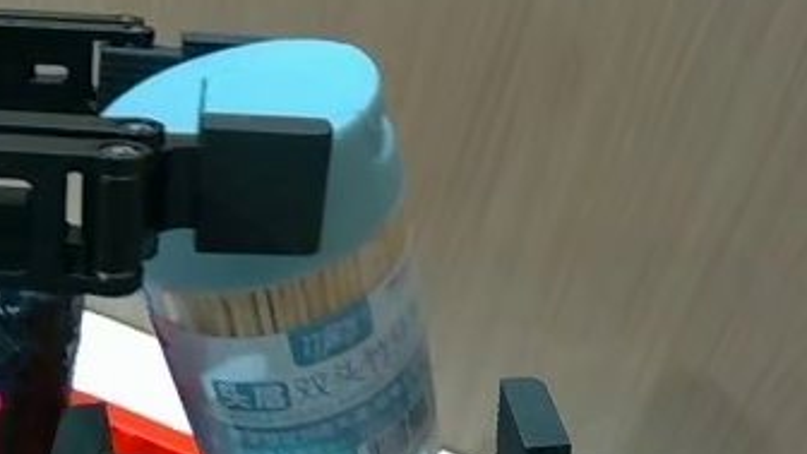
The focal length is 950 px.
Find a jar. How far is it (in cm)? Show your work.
Pixel: (303, 330)
Endpoints: (150, 316), (408, 273)
Span in the image = sqrt((408 - 150)^2 + (316 - 273)^2) = 262 px
Real span: about 4.4 cm
Distance = focal length * real span / span in the image = 950 * 4.4 / 262 = 16.0 cm
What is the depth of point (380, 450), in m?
0.167
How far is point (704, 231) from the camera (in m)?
0.519
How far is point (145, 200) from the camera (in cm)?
12.1
